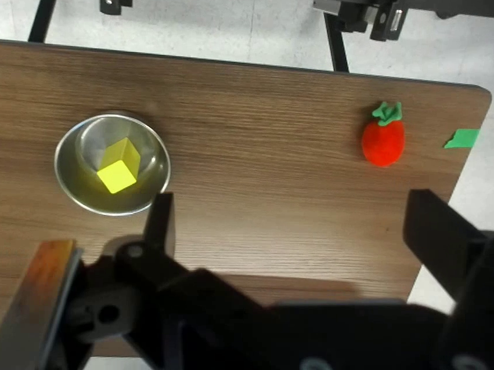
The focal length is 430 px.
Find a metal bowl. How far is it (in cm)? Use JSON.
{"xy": [112, 208], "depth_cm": 50.2}
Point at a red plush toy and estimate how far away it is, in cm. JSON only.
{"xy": [383, 142], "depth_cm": 49.5}
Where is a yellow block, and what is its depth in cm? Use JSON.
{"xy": [119, 166], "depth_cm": 44.9}
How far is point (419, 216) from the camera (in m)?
0.152
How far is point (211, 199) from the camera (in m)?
0.537
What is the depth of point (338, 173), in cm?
52.9
